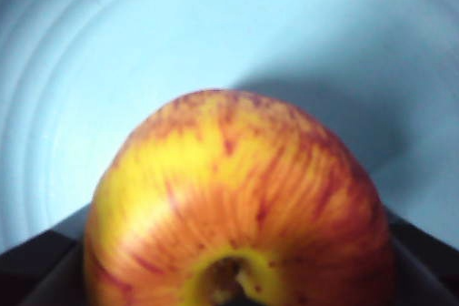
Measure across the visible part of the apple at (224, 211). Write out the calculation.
Physical span ≈ 6.6 cm
Edges: (90, 211), (383, 211)
Span in pixels = 383 - 90 = 293 px
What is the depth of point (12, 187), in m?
0.14
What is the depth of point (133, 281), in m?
0.08
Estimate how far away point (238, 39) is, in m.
0.14
